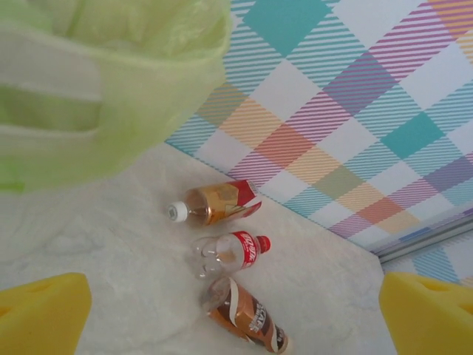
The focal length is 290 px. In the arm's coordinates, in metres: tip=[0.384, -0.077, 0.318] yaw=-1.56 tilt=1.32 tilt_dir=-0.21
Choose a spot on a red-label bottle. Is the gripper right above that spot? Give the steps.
Red-label bottle: at (233, 254)
Spot straight below the gripper: below the image
Gap right in the image ≈ 0.193 m
Gap up in the image ≈ 0.189 m
Image right, in the arm's axes = (cos(yaw), sin(yaw)) = (cos(-1.56), sin(-1.56)) = (0.011, -1.000)
Image up, in the arm's axes = (-sin(yaw), cos(yaw)) = (1.000, 0.011)
Move = gap right · image right + gap up · image up = 0.193 · (0.011, -1.000) + 0.189 · (1.000, 0.011) = (0.191, -0.191) m
New position = tip + move = (0.384, -0.077) + (0.191, -0.191) = (0.575, -0.268) m
Distance to move = √(0.191² + (-0.191)²) = 0.270 m
Lined up (within 0.02 m)? 0.270 ≥ 0.02, so no
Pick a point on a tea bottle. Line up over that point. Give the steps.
Tea bottle: at (215, 203)
Spot straight below the gripper: below the image
Gap right in the image ≈ 0.145 m
Gap up in the image ≈ 0.252 m
Image right, in the arm's axes = (cos(yaw), sin(yaw)) = (cos(-1.56), sin(-1.56)) = (0.011, -1.000)
Image up, in the arm's axes = (-sin(yaw), cos(yaw)) = (1.000, 0.011)
Move = gap right · image right + gap up · image up = 0.145 · (0.011, -1.000) + 0.252 · (1.000, 0.011) = (0.254, -0.142) m
New position = tip + move = (0.384, -0.077) + (0.254, -0.142) = (0.638, -0.219) m
Distance to move = √(0.254² + (-0.142)²) = 0.291 m
Lined up before the move (within 0.02 m)? 0.291 ≥ 0.02, so no
